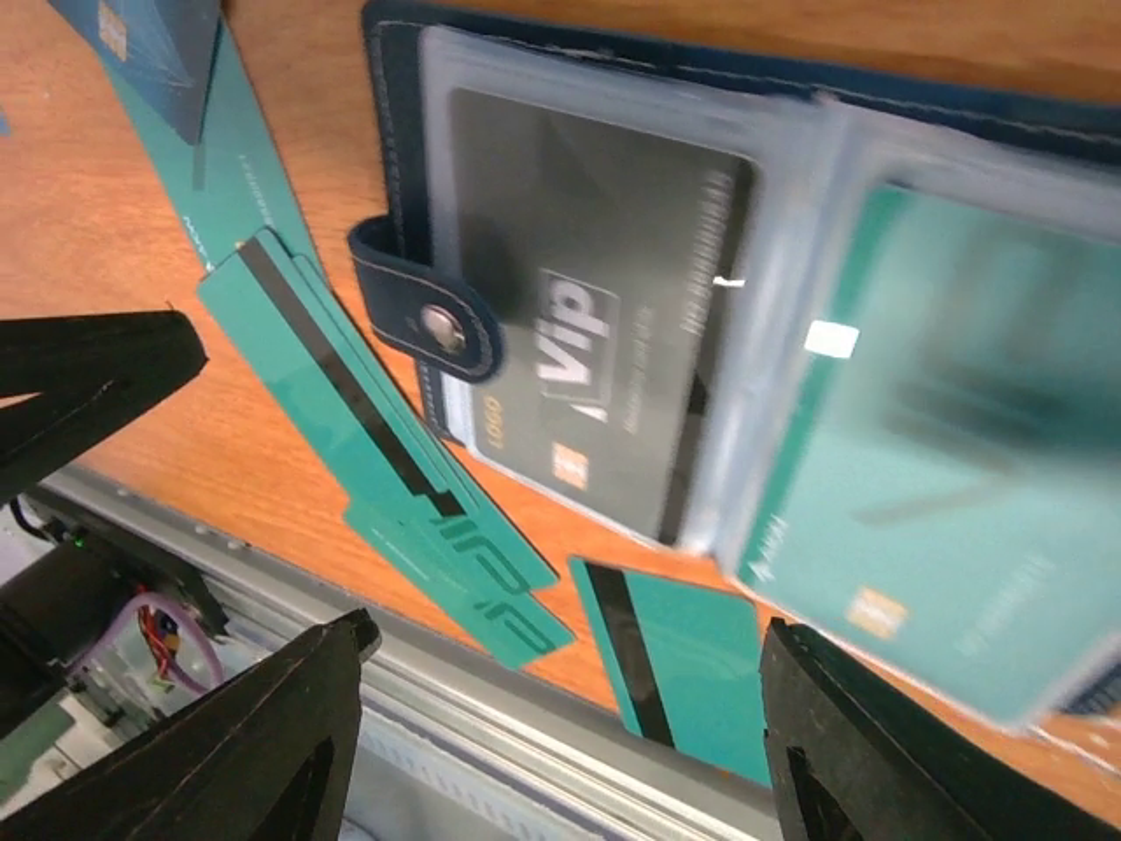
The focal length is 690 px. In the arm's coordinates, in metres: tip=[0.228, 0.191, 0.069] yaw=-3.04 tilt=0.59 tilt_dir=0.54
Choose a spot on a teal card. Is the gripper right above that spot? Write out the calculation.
Teal card: pixel (939, 521)
Where the gripper would land: (700, 451)
Error right in the image ~ 0.040 m
Error up in the image ~ 0.004 m
Image right, in the arm's axes = (cos(yaw), sin(yaw)) = (cos(-3.04), sin(-3.04)) = (-0.995, -0.101)
Image up, in the arm's axes = (-sin(yaw), cos(yaw)) = (0.101, -0.995)
Move = error right * image right + error up * image up = 0.040 * (-0.995, -0.101) + 0.004 * (0.101, -0.995) = (-0.039, -0.008) m
New position = tip + move = (0.228, 0.191) + (-0.039, -0.008) = (0.189, 0.183) m
Distance to move = sqrt((-0.039)**2 + (-0.008)**2) = 0.040 m
Lined up (within 0.02 m)? 0.040 >= 0.02, so no
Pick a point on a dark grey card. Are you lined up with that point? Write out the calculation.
Dark grey card: pixel (592, 223)
Where the gripper would land: (700, 451)
Error right in the image ~ -0.023 m
Error up in the image ~ 0.041 m
Image right, in the arm's axes = (cos(yaw), sin(yaw)) = (cos(-3.04), sin(-3.04)) = (-0.995, -0.101)
Image up, in the arm's axes = (-sin(yaw), cos(yaw)) = (0.101, -0.995)
Move = error right * image right + error up * image up = -0.023 * (-0.995, -0.101) + 0.041 * (0.101, -0.995) = (0.027, -0.038) m
New position = tip + move = (0.228, 0.191) + (0.027, -0.038) = (0.255, 0.153) m
Distance to move = sqrt(0.027**2 + (-0.038)**2) = 0.047 m
Lined up (within 0.02 m)? 0.047 >= 0.02, so no
